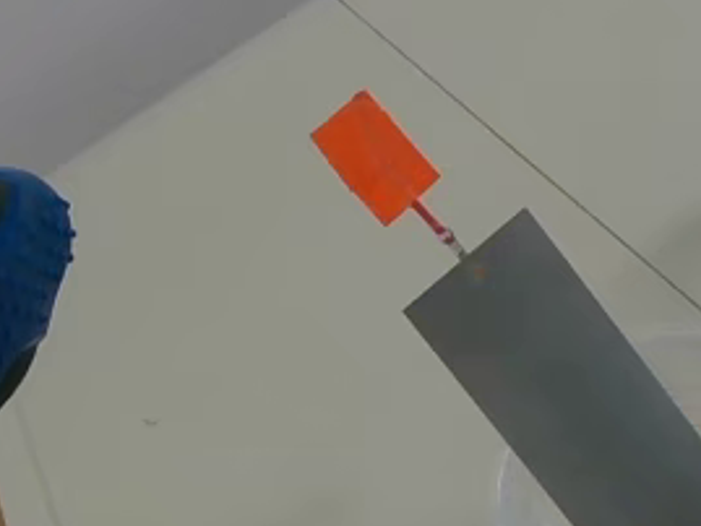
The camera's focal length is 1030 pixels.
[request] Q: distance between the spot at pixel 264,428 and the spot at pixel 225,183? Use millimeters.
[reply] ~152 mm
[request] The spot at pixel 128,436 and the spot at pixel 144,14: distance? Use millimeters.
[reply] ~362 mm
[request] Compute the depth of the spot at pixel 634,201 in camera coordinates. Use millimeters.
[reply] ~417 mm
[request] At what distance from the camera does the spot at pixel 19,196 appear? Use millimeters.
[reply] ~104 mm
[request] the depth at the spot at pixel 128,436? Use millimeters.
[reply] ~443 mm
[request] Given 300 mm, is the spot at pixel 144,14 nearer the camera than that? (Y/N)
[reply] N
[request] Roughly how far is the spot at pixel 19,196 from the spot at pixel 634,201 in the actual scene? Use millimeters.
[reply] ~348 mm
